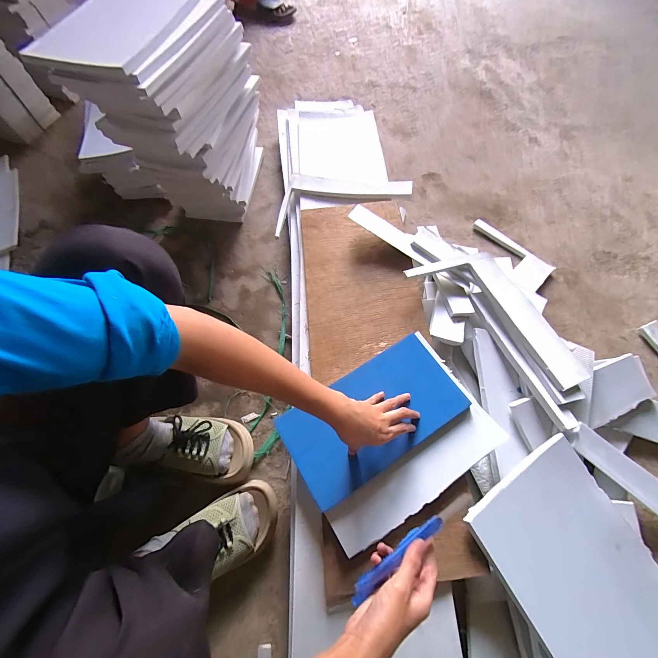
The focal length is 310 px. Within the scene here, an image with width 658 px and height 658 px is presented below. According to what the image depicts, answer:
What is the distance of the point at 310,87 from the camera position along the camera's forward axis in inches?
42.89

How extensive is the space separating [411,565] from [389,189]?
0.71 m

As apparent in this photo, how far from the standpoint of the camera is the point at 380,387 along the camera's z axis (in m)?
0.52

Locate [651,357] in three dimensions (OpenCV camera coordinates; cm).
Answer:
(67.0, 5.9, 64.2)

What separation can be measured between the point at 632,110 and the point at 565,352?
109.8cm

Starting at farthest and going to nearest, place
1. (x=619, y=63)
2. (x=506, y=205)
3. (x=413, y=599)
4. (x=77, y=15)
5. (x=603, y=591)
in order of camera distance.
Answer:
(x=619, y=63)
(x=506, y=205)
(x=77, y=15)
(x=603, y=591)
(x=413, y=599)

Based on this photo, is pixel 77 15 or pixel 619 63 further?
pixel 619 63

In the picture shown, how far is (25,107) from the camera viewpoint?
35.32 inches

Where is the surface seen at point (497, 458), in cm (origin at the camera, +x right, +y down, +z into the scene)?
(27.7, 21.1, 50.5)

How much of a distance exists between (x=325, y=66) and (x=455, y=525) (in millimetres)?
1462

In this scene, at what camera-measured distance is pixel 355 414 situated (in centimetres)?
38.9

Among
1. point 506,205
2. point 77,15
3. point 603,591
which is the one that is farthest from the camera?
point 506,205

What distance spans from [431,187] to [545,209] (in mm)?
315

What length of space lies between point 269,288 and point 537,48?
1.46m

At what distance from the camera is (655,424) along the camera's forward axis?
1.852 ft

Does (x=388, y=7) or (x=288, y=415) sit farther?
(x=388, y=7)

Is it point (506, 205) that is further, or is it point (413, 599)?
point (506, 205)

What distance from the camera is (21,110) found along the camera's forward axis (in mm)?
887

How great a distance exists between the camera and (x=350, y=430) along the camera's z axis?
393 millimetres

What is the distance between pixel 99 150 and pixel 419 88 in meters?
1.02

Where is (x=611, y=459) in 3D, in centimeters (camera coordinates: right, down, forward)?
(45.8, 21.2, 50.0)

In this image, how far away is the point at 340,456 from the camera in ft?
1.55

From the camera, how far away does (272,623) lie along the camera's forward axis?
1.539 ft
